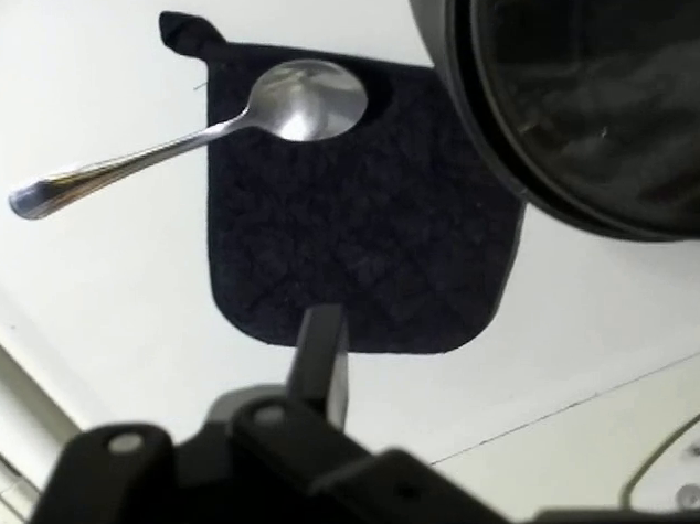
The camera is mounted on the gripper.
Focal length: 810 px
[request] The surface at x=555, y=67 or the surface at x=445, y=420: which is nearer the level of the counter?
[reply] surface at x=445, y=420
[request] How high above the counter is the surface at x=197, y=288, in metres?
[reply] 0.000
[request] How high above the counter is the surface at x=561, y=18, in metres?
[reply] 0.120
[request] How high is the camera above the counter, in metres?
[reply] 0.357
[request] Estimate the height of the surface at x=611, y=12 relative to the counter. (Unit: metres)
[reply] 0.121
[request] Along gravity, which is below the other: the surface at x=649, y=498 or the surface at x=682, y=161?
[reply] surface at x=649, y=498
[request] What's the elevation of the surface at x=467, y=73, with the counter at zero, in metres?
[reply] 0.114
